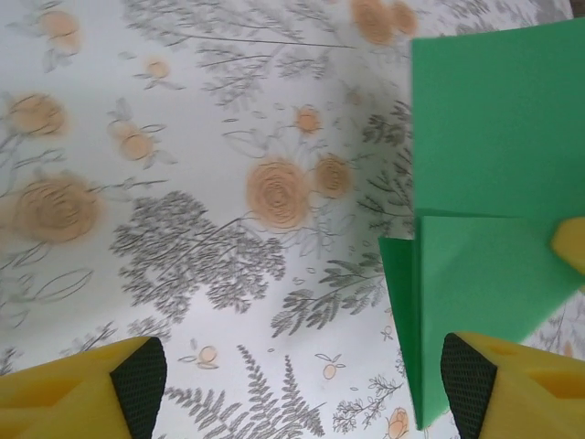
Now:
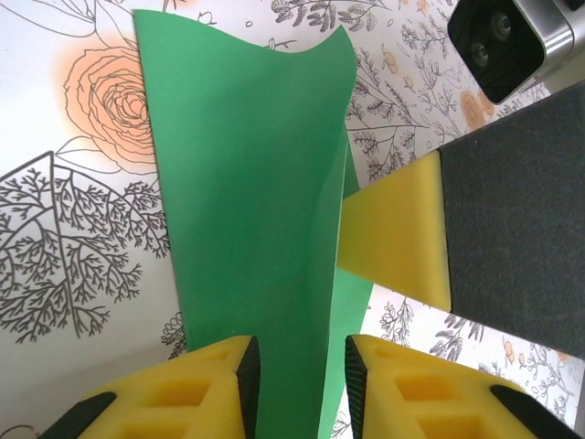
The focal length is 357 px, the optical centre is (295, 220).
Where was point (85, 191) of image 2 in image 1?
[249, 240]
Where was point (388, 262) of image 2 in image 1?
moved
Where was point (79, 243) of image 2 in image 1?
[243, 266]
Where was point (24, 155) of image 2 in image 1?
[228, 219]
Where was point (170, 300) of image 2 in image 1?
[278, 304]
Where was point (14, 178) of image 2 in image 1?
[223, 230]
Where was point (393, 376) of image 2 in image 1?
on the gripper
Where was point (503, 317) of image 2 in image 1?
moved
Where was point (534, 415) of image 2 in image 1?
on the gripper
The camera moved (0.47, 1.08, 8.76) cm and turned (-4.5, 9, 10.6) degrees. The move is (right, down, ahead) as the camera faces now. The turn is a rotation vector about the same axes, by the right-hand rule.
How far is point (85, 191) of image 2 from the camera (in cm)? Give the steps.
Same point in image 1: (249, 240)
Lens distortion: small
With the camera's turn undone = (249, 240) rotated by (4.5, -9, -10.6) degrees = (193, 226)
Parallax in x = 193 - 85 = 108 px
Pixels from centre = 193 - 295 = -102 px
Depth = (focal length · move right - pixels from centre · move ahead) / parallax = (357 · 0.47 - (-102) · 8.76) / 108 = (167.79 - (-893.52)) / 108 = 1061.31 / 108 = 9.8 cm
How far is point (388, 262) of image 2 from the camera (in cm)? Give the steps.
Same point in image 1: it moved, so can't triangulate
Depth by eye ≈ 9.6 cm
